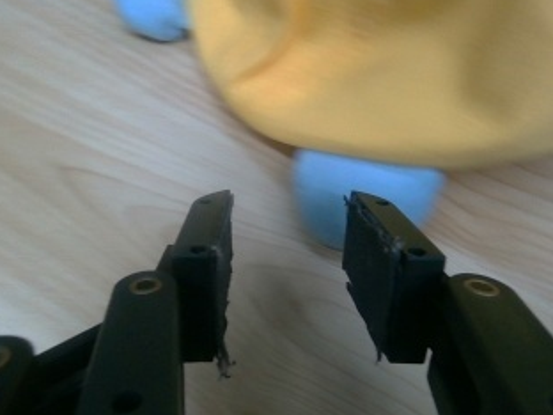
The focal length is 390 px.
Please tell me the depth of pixel (178, 298) as seen from the camera.
(A) 3.1 centimetres (B) 6.5 centimetres

B

Please tell me the depth of pixel (204, 156) as seen from the camera.
(A) 14.7 centimetres (B) 29.4 centimetres

A

Please tell me the depth of pixel (89, 270) as seen from the camera.
(A) 12.4 centimetres (B) 7.4 centimetres (C) 20.7 centimetres

A

Please tell me the depth of pixel (16, 289) as seen from the camera.
(A) 11.9 centimetres (B) 7.5 centimetres (C) 18.9 centimetres

A

Please tell me the depth of pixel (197, 366) as seen from the camera.
(A) 11.7 centimetres (B) 5.6 centimetres

A

Please tell me the depth of pixel (302, 247) as seen from the camera.
(A) 3.8 centimetres (B) 2.0 centimetres (C) 13.8 centimetres (D) 7.2 centimetres

C

how far apart pixel (16, 289) and pixel (178, 298)
(A) 12.9 centimetres (B) 8.6 centimetres (C) 19.2 centimetres (D) 5.8 centimetres

B

Compute the depth of pixel (325, 359) in camera coordinates.
(A) 20.9 centimetres (B) 12.3 centimetres

B

